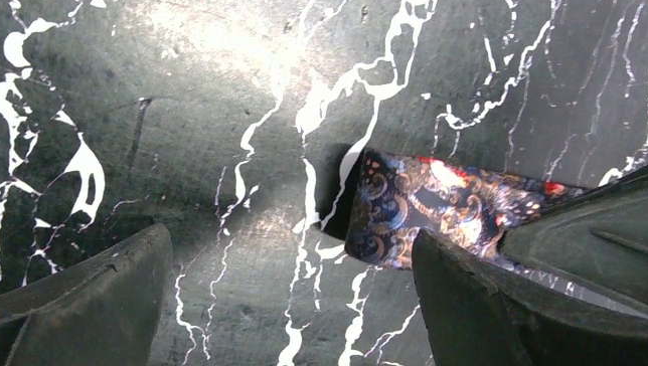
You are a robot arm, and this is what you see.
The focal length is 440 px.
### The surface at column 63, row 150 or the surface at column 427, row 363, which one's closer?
surface at column 63, row 150

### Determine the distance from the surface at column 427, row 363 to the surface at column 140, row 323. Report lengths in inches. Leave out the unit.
7.1

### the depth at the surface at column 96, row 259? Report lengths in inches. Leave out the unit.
4.2

